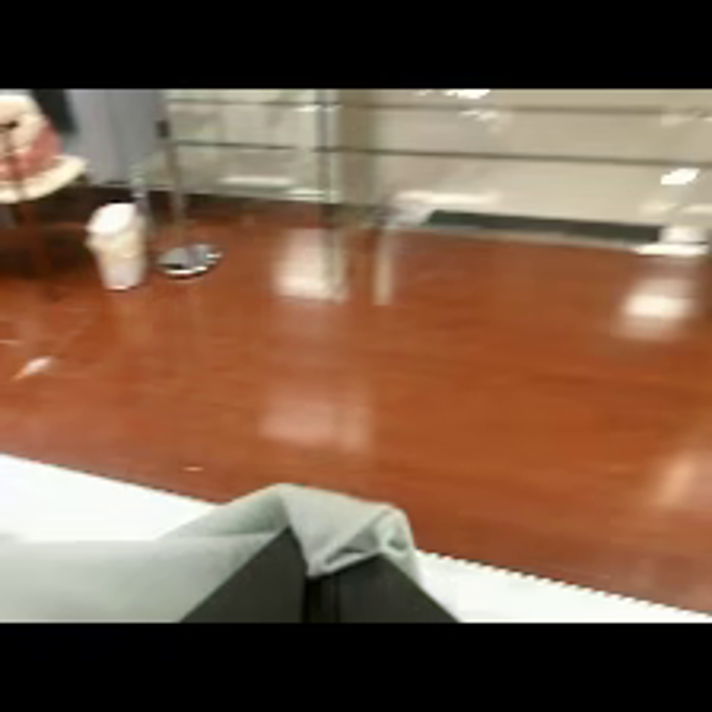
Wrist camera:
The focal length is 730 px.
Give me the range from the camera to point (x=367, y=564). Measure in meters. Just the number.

0.162

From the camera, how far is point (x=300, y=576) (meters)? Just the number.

0.161

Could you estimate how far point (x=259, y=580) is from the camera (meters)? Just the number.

0.151

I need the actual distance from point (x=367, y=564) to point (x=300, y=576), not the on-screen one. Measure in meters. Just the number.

0.015

